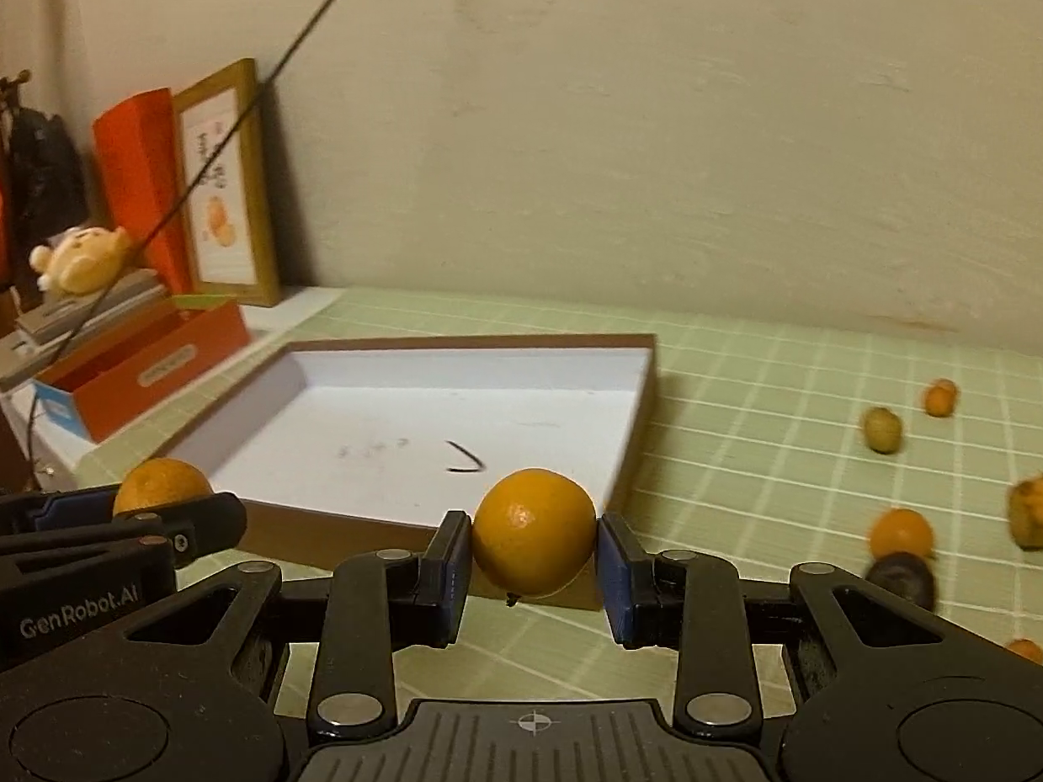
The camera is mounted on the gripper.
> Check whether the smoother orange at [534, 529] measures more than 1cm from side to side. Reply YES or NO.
YES
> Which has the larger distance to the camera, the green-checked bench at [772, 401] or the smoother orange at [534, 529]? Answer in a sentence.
The green-checked bench is more distant.
